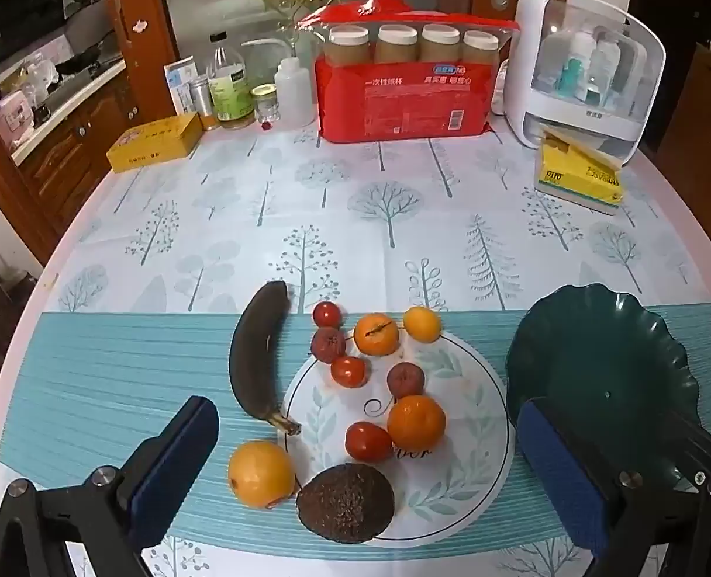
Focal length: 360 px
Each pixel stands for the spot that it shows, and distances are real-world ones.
<question>How long would a straight line from the spot at pixel <575, 200> to the spot at pixel <586, 289> be?</question>
<answer>~19.4 centimeters</answer>
<question>Estimate how far the spot at pixel <201, 180> lies from the spot at pixel <501, 486> in the physical scene.</question>
<answer>~56.3 centimeters</answer>
<question>Please report the distance between the lens and the spot at pixel <324, 58>.</question>
<answer>~42.4 centimeters</answer>
<question>The spot at pixel <575, 200> is further than the spot at pixel <586, 289> by how much?</question>
<answer>~12.0 centimeters</answer>
<question>Tell me the distance between the camera and the spot at pixel <201, 180>.</question>
<answer>~51.5 centimeters</answer>
<question>How much distance lies between the spot at pixel <376, 72> and the spot at pixel <116, 134>, point to point?</question>
<answer>~165.8 centimeters</answer>
